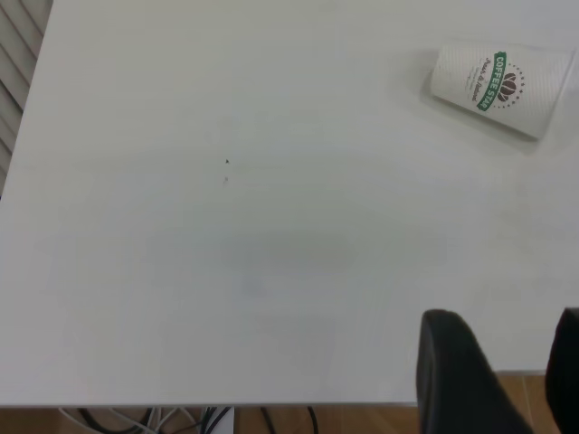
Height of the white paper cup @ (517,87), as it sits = 0.072 m.
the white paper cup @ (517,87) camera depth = 0.527 m.
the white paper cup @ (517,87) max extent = 0.125 m.
